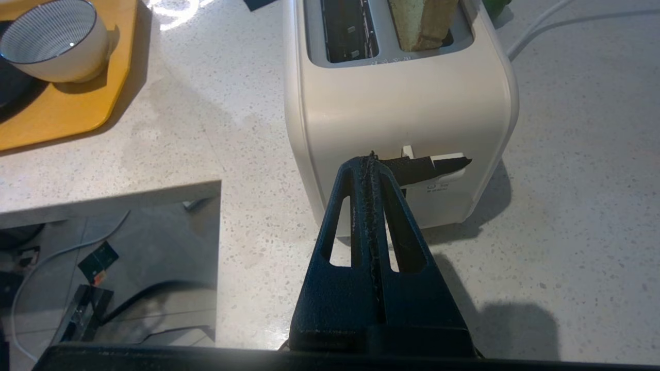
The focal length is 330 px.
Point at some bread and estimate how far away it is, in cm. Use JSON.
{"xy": [423, 23], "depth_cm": 17.1}
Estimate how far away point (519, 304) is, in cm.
27.5
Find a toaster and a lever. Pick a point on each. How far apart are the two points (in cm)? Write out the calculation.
Toaster: at (396, 113), depth ≈ 16.7 cm
Lever: at (428, 165), depth ≈ 16.6 cm
Offset across the image ≈ 3.1 cm
Depth offset = 16.7 - 16.6 = 0.1 cm
Distance = √(offset across the image² + depth offset²) = √(3.1² + 0.1²) = 3.1 cm
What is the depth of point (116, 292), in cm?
121.7
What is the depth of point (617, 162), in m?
0.32
